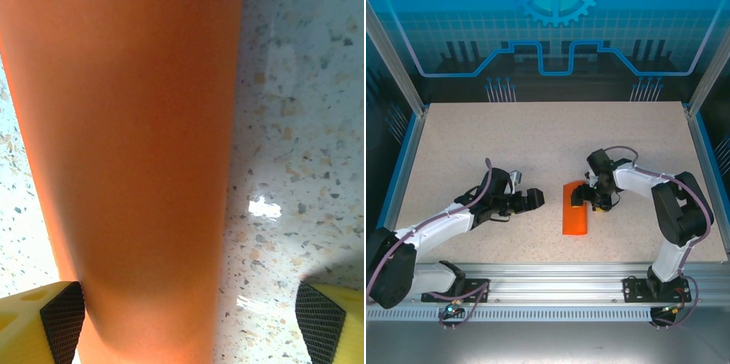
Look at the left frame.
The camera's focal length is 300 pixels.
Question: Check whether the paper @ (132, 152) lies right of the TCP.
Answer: no

